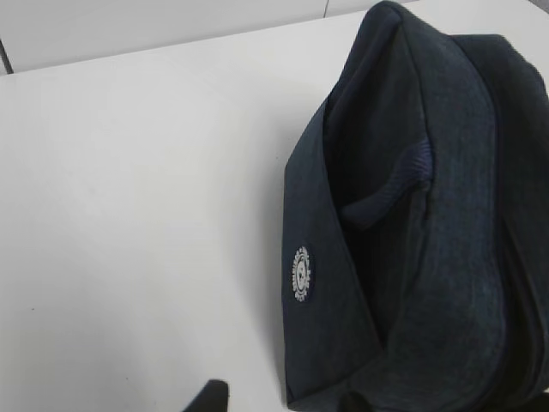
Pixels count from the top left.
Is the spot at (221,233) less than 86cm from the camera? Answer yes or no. yes
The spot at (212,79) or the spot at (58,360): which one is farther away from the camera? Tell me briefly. The spot at (212,79) is further away.
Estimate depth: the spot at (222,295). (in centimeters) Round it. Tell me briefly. 34cm from the camera.
